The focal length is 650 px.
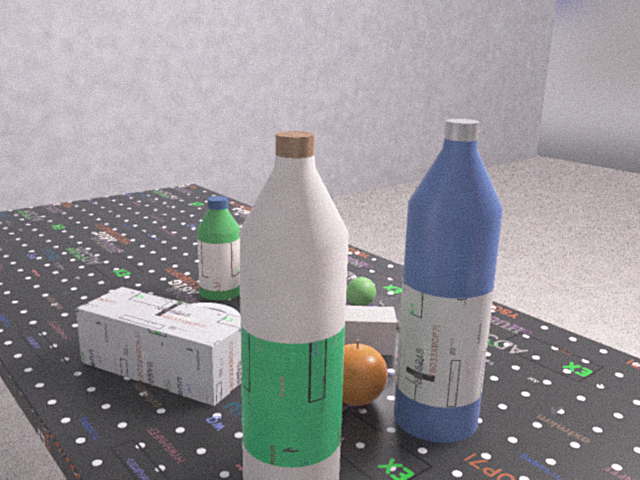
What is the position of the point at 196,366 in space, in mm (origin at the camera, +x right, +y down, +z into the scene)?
(-132, 135, 691)

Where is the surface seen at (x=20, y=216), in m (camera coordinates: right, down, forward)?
(-0.629, -0.049, 1.354)

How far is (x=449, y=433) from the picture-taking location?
643 millimetres

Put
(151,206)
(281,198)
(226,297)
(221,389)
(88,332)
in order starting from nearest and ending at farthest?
(281,198), (221,389), (88,332), (226,297), (151,206)

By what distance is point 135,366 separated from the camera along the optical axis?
0.735 m

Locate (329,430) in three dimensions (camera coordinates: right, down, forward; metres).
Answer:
(0.008, 0.161, 0.546)

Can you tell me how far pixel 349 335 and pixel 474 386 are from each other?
0.207 metres

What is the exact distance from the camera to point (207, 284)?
3.151ft

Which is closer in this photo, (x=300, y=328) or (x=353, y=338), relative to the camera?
(x=300, y=328)

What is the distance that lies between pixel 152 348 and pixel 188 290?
286 mm

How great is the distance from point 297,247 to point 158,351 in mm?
305

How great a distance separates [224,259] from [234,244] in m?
0.026

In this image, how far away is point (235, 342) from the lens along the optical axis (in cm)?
71.4

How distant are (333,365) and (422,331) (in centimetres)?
12.5

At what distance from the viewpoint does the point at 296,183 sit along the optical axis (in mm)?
489

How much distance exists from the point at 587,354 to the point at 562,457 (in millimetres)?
238

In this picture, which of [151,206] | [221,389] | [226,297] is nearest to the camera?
[221,389]

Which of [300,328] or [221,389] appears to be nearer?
[300,328]

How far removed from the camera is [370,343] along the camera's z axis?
2.659 ft

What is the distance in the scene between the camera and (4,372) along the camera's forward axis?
76.8 cm

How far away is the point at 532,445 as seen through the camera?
0.644m

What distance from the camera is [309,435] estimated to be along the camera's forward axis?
0.534m

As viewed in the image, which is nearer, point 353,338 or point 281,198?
point 281,198
